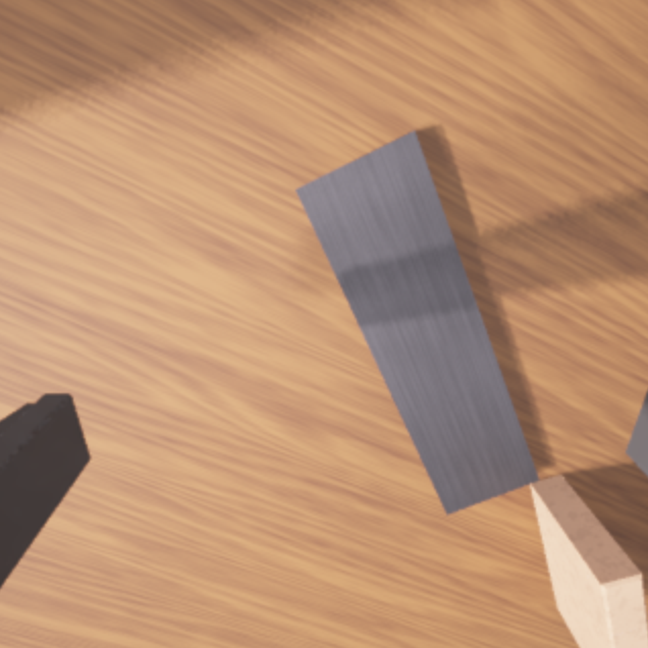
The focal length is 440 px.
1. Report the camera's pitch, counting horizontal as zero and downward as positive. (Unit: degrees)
71
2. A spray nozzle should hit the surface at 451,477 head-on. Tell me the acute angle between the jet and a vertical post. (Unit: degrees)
0
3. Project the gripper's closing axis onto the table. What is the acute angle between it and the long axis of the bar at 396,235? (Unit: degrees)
66
